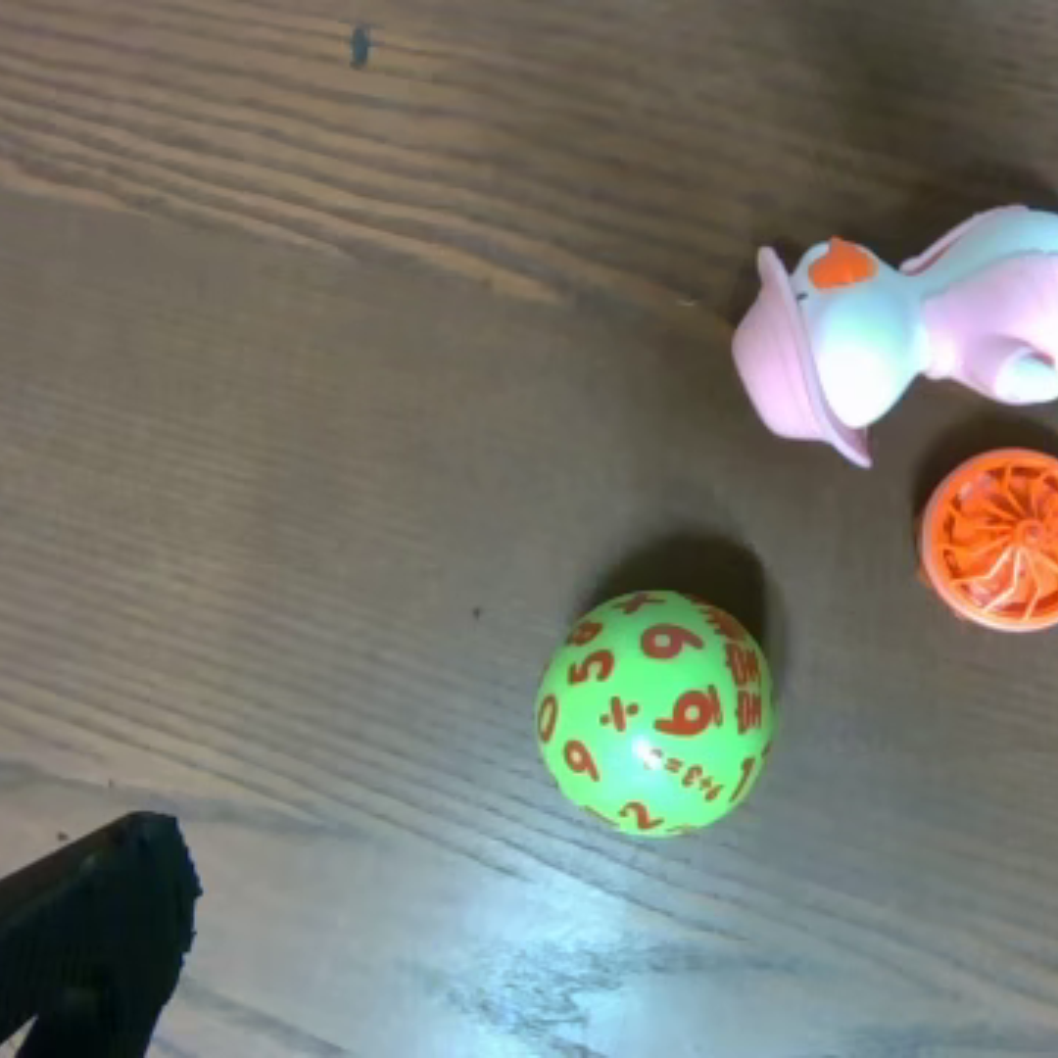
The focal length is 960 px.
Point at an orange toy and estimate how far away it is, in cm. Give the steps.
Position in the image: (1015, 527)
Endpoints: (1015, 451), (1015, 630)
Size in the image = 630 - 451 = 179 px
Real size ≈ 5.1 cm
Distance from the camera = focal length * real size / size in the image = 960 * 5.1 / 179 = 27.4 cm
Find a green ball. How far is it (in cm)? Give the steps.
Position in the image: (656, 706)
Endpoints: (597, 816), (719, 612)
Size in the image = sqrt((719 - 597)^2 + (816 - 612)^2) = 238 px
Real size ≈ 6.1 cm
Distance from the camera = focal length * real size / size in the image = 960 * 6.1 / 238 = 24.6 cm
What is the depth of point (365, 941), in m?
0.304
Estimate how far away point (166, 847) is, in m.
0.093
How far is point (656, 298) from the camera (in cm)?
31.0
